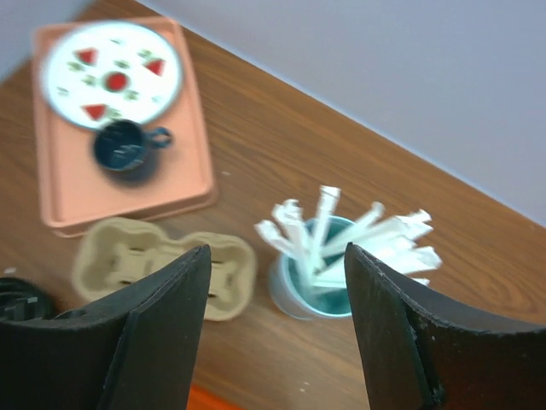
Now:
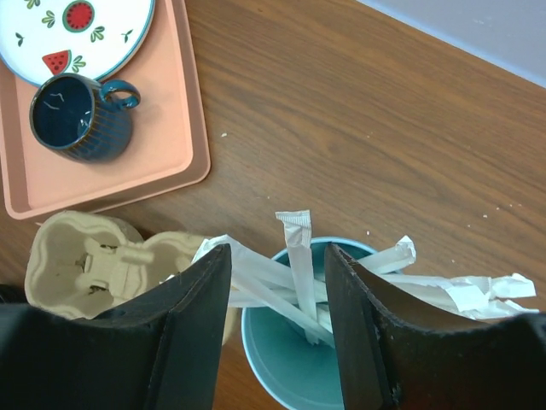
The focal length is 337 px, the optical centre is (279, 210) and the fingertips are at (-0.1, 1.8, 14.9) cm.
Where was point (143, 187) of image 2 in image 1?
[169, 205]
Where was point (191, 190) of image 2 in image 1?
[201, 210]
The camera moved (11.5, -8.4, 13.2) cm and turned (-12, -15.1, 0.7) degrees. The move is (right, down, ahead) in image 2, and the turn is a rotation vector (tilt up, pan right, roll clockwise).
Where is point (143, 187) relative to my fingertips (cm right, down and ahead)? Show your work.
Match in image 1: (169, 205)
Lens distortion: small
With the camera's turn undone = (169, 205) rotated by (12, 15.1, -0.7) degrees = (260, 136)
Shift in x = 260 - 143 = 117 px
Pixels from centre = 260 - 279 = -19 px
Depth = (focal length * move right - pixels from centre * move ahead) / shift = (337 * 11.5 - (-19) * 13.2) / 117 = (3875.5 - (-250.8)) / 117 = 4126.3 / 117 = 35.3 cm
Right of the camera ≈ -14.4 cm
Down from the camera ≈ -2.4 cm
From the fingertips = (right, down, depth) - fingertips = (-14.4, -2.4, 35.3) - (-0.1, 1.8, 14.9) = (-14.3, -4.2, 20.4) cm
If I closed now, would that point be between the fingertips? no
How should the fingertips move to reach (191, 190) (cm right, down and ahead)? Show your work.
Match in image 1: (201, 210)
Lens distortion: small
With the camera's turn undone = (201, 210) rotated by (12, 15.1, -0.7) degrees = (290, 139)
Shift in x = 290 - 191 = 99 px
Pixels from centre = 290 - 279 = 11 px
Depth = (focal length * move right - pixels from centre * move ahead) / shift = (337 * 11.5 - 11 * 13.2) / 99 = (3875.5 - 145.2) / 99 = 3730.3 / 99 = 37.7 cm
Right of the camera = (x - centre x) * depth / focal length = (191 - 279) * 37.7 / 337 = -9.8 cm
Down from the camera = (y - centre y) * depth / focal length = (190 - 210) * 37.7 / 337 = -2.2 cm
From the fingertips = (right, down, depth) - fingertips = (-9.8, -2.2, 37.7) - (-0.1, 1.8, 14.9) = (-9.7, -4.0, 22.8) cm
If I closed now, would that point be between the fingertips? no
